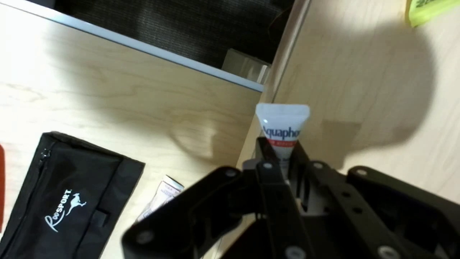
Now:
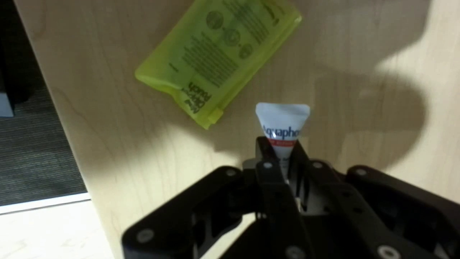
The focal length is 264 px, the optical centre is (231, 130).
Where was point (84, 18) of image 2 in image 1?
out of view
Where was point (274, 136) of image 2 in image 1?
moved
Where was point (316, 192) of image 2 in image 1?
on the gripper
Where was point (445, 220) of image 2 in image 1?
on the gripper
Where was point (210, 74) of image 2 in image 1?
out of view
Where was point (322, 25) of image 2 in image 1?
out of view
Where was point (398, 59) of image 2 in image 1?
out of view
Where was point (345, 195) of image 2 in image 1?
on the gripper
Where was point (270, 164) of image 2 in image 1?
on the gripper
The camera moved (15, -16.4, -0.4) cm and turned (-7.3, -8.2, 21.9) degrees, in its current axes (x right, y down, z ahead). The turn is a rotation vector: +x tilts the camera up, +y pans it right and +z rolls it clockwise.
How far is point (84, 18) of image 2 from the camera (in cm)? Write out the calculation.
Match in image 1: out of view, so can't triangulate
Depth ≈ 15.4 cm
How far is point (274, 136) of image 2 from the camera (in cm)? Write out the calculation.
Match in image 1: it moved, so can't triangulate
Depth ≈ 15.2 cm
